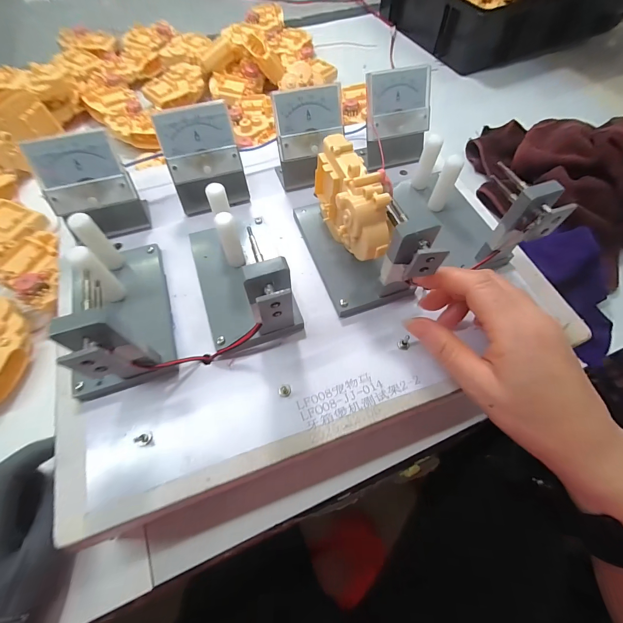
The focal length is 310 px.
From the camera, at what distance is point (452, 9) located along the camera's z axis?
1.709 feet

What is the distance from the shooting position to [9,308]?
0.979ft

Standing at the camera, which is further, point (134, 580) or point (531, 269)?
point (531, 269)

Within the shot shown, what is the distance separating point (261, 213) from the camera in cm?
30.8

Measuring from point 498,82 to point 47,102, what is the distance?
2.350ft

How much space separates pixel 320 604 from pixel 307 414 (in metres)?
0.36

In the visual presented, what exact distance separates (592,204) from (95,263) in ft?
1.64

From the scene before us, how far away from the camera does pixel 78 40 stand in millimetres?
536

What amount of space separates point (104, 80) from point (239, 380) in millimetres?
540

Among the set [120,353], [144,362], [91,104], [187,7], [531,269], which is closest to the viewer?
[120,353]

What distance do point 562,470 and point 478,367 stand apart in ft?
0.24

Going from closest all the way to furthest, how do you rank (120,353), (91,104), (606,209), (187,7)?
(120,353) < (606,209) < (91,104) < (187,7)

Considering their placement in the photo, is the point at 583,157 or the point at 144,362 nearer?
the point at 144,362

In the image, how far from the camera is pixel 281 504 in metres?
0.26

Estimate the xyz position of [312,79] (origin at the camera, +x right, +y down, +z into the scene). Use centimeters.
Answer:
(0.1, -31.6, 42.8)

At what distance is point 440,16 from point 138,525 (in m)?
0.82

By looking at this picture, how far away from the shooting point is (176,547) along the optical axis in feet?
0.80

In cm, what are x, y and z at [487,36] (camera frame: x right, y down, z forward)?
(30.5, -47.5, 54.3)

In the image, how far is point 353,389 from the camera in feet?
0.75

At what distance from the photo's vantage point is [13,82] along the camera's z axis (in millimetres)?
409

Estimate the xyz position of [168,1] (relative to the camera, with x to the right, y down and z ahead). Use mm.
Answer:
(-331, -717, 728)

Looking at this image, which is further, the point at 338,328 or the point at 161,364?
the point at 338,328

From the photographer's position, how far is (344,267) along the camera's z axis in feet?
0.88
